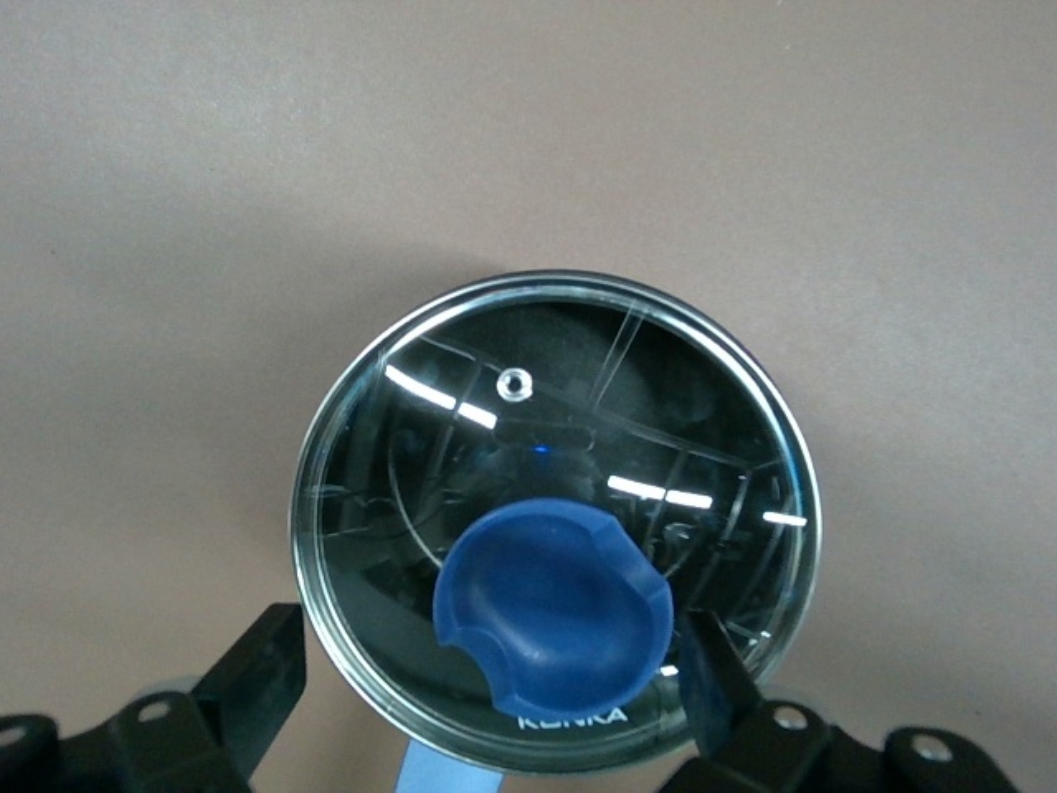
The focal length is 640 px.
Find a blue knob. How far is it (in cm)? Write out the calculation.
Location: (552, 605)
Opposite edges: (475, 522), (632, 699)
Apparent size = √((632 − 475)² + (699 − 522)²) = 237 px
Actual size ≈ 5.5 cm
Distance from the camera = focal length × actual size ÷ apparent size = 640 × 5.5 ÷ 237 = 14.9 cm
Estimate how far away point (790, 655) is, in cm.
29.8
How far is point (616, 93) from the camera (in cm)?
26.1
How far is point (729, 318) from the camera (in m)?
0.274
